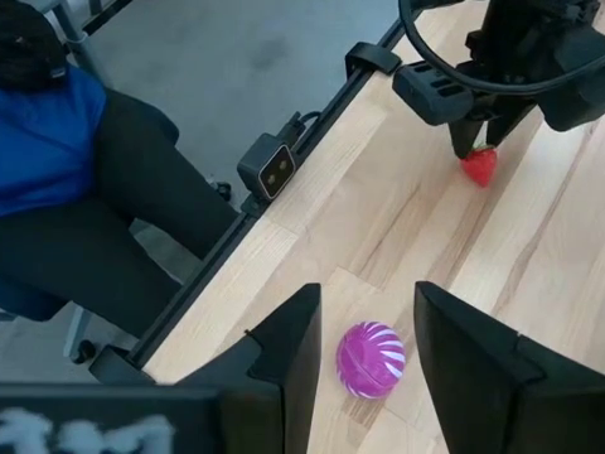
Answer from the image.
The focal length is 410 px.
### does the camera sit more than 0.3 m from the seated person located at (23, 151)
Yep.

### At what distance from the camera does the point at (226, 343) appear (m)? Number only.
0.354

### please estimate depth for the magenta striped ball located at (369, 360)
Report lengths in m. Number only.
0.286

### Find the depth of the point at (282, 298). Report lengths in m. Number only.
0.363

